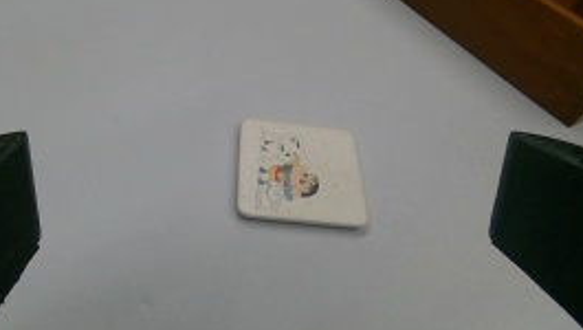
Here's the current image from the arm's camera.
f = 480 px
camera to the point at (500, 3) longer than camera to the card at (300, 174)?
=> Yes
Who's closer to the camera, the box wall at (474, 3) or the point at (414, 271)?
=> The point at (414, 271)
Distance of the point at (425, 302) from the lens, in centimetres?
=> 19.8 centimetres
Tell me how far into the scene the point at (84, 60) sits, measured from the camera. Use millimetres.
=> 241 millimetres
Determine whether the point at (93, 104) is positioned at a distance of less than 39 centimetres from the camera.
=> Yes
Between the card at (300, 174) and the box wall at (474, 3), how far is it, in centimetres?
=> 17.7 centimetres
